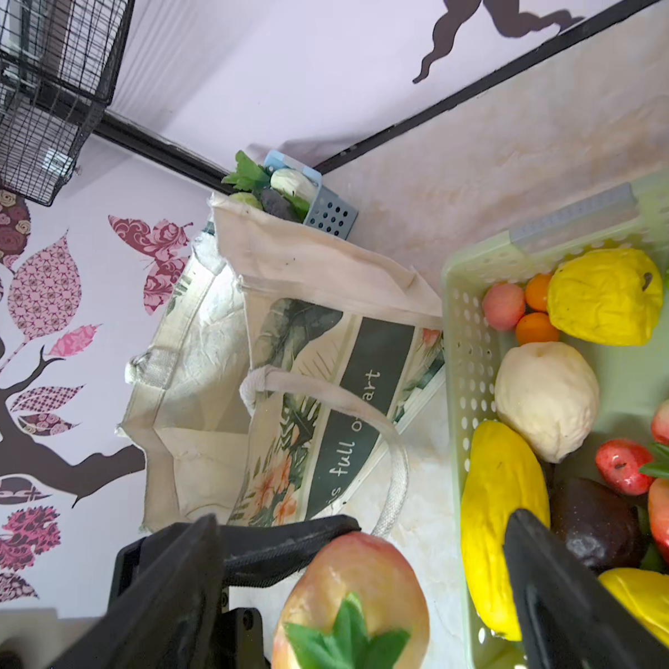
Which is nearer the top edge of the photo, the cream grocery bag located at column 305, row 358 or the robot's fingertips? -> The cream grocery bag located at column 305, row 358
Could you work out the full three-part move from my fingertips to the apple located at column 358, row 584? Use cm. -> 0.0 to the right; 4.3 down; 1.2 forward
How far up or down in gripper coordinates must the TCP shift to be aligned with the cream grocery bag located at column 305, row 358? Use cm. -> 7.6 down
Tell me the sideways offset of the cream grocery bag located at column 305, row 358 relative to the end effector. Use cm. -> 4.2 to the left
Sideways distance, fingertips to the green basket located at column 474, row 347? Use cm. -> 10.3 to the right
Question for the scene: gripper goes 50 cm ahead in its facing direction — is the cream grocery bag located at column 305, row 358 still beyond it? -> No
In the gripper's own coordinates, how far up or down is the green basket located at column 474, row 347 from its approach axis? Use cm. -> 8.4 down
